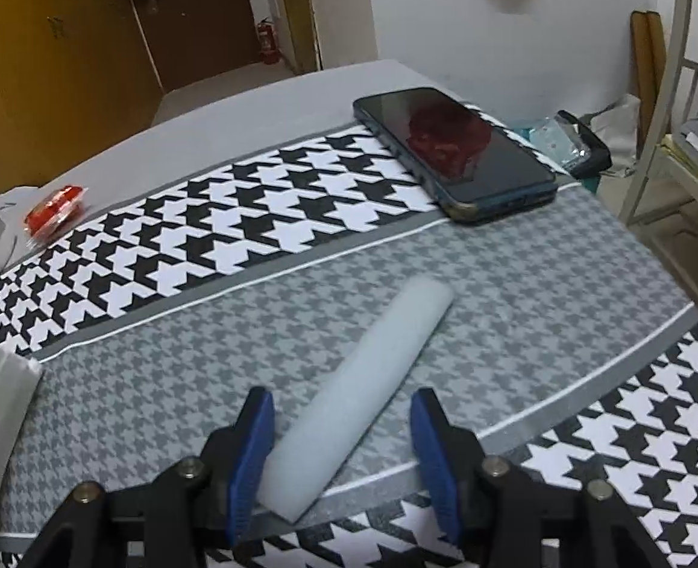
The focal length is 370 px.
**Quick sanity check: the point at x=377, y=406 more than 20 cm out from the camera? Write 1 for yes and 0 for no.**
0

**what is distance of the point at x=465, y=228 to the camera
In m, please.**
0.183 m.

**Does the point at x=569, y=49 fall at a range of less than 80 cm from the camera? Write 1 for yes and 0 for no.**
0

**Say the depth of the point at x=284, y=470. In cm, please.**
11.0 cm.

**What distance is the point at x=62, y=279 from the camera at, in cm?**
20.6 cm.

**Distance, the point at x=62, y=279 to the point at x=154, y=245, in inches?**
3.3 in.

